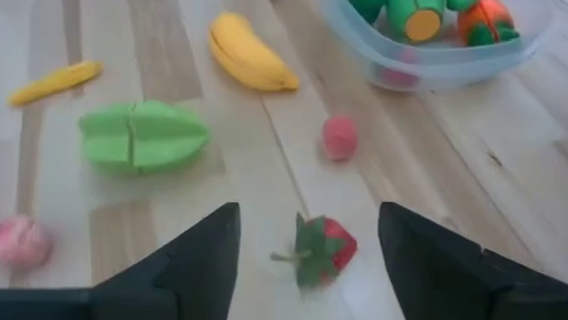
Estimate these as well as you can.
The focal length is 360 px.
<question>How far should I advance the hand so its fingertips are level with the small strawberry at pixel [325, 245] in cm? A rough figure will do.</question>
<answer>7 cm</answer>
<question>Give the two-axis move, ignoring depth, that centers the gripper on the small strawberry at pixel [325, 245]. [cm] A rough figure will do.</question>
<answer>2 cm to the right and 6 cm down</answer>
